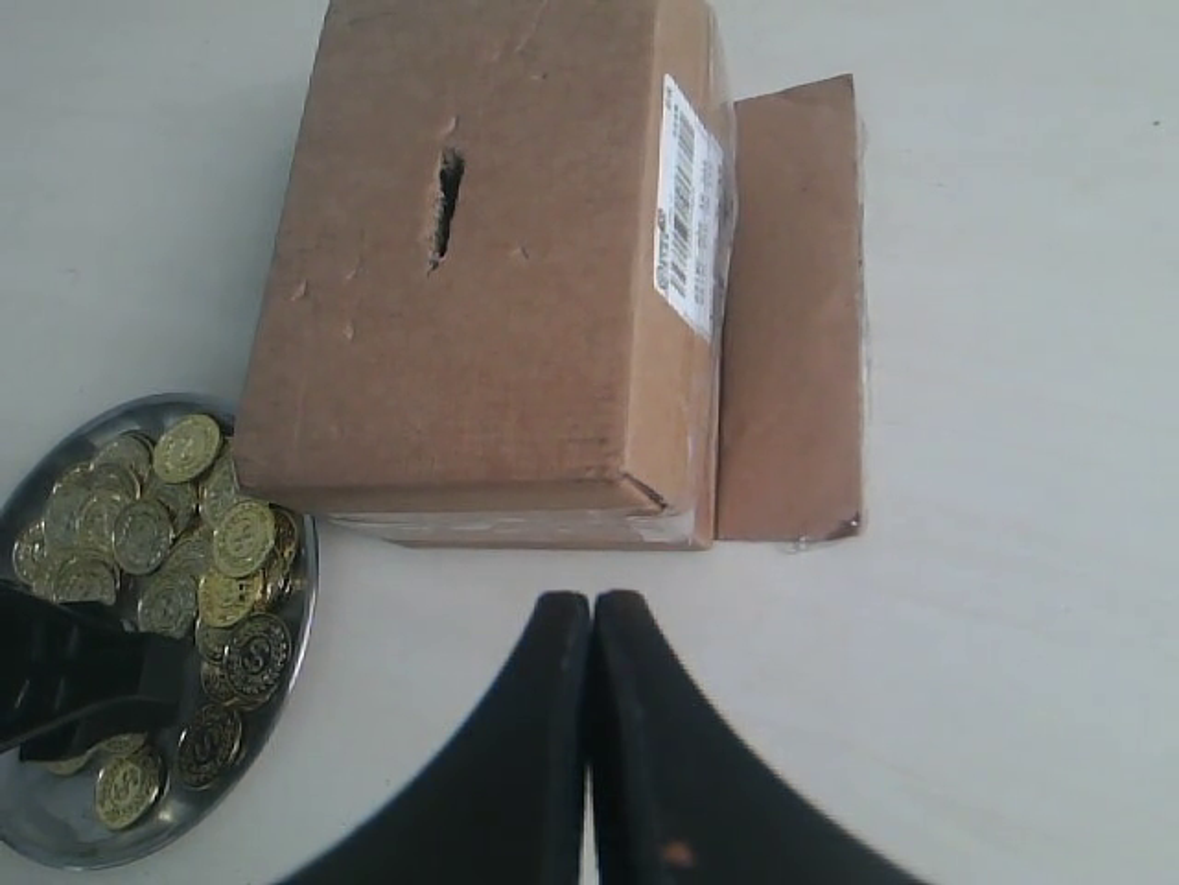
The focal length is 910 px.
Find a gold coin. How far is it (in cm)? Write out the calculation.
Pixel: (186, 450)
Edge pixels: (160, 477), (214, 422)
Size in pixels = sqrt((214 - 160)**2 + (477 - 422)**2) = 77 px
Physical size ~ 3.4 cm
Distance from the camera = focal length * physical size / size in pixels = 910 * 3.4 / 77 = 40.2 cm
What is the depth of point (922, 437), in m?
0.32
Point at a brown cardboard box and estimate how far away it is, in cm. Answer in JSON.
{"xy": [476, 369], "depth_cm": 26.3}
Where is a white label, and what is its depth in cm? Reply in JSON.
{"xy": [689, 152], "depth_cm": 29.7}
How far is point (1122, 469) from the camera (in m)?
0.29
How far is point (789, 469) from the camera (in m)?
0.33
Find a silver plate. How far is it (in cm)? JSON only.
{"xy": [50, 825], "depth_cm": 38.1}
